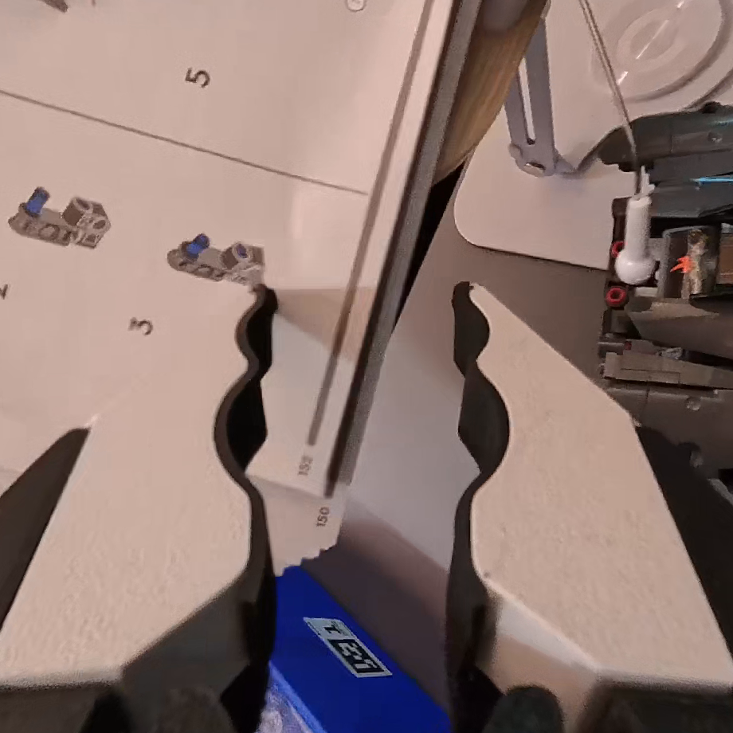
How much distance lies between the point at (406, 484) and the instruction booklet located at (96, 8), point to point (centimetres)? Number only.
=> 25.7
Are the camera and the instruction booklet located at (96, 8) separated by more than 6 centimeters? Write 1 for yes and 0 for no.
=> 1
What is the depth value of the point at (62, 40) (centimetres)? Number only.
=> 14.5
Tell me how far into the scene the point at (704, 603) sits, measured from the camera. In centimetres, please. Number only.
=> 6.9
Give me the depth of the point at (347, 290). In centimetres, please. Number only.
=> 15.6
